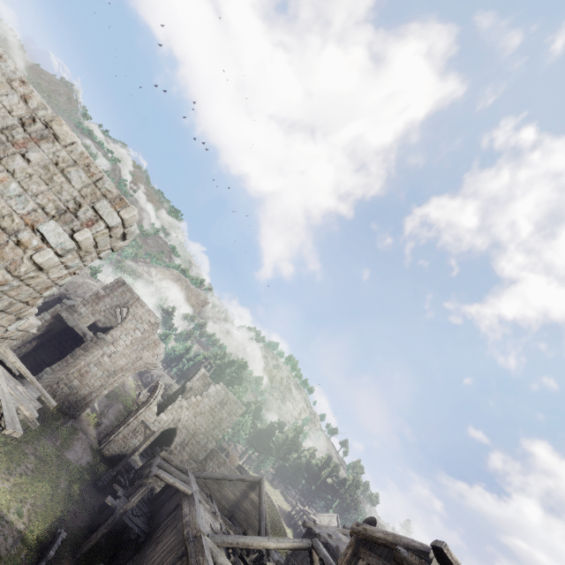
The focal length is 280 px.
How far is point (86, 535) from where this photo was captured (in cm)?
1612

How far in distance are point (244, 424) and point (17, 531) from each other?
64.0 meters

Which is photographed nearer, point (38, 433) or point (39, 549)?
point (39, 549)

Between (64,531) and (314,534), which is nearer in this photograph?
(64,531)

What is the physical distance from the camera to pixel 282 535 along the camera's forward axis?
37219mm

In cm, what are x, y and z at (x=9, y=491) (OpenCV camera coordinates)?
(-1353, 1034, 1399)

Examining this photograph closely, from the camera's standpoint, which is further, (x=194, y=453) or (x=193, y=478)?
(x=194, y=453)

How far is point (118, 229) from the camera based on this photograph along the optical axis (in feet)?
24.3

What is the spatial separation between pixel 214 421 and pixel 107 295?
1655 centimetres

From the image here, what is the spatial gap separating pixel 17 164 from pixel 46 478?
63.6 feet

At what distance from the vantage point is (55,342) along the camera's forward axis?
2498 cm

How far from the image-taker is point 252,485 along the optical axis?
872 inches

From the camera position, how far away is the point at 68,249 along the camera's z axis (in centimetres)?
640

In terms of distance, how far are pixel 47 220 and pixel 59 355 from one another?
24.7m

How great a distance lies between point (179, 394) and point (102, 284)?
44.1 m

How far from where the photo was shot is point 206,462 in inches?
1131

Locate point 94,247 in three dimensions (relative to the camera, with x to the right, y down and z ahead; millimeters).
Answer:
(-4965, -923, 7477)

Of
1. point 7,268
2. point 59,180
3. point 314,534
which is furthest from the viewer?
point 314,534

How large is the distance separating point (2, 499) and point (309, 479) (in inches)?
2956

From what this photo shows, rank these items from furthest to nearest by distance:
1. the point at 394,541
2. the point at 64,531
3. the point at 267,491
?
the point at 267,491, the point at 64,531, the point at 394,541

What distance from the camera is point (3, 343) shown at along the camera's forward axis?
9.18 m

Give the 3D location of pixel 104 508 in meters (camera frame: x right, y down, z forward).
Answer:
(-11.79, 15.00, 18.72)

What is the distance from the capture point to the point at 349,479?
71.1m
